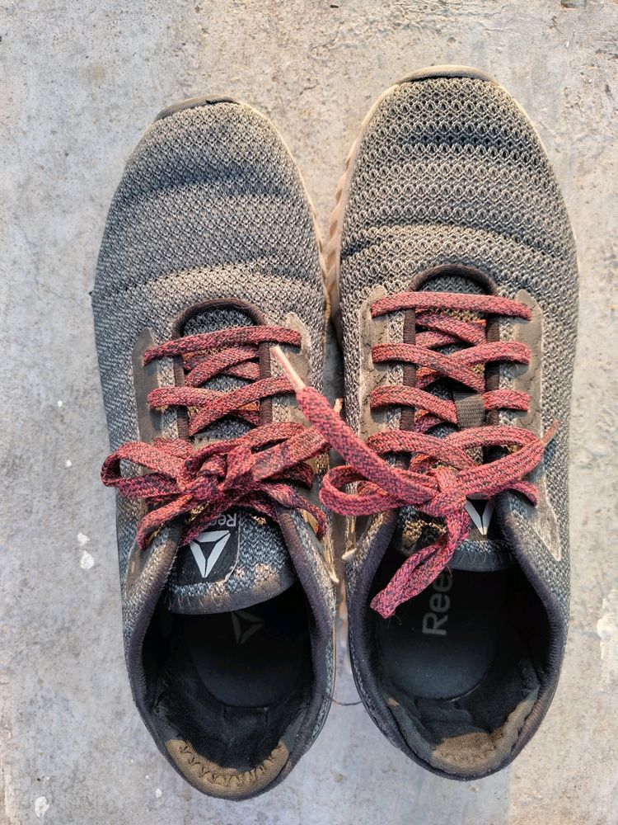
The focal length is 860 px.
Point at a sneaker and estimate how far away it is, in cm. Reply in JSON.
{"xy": [456, 418], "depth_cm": 34.7}
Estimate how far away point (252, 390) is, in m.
0.347
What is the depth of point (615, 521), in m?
0.418
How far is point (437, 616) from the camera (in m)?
0.366
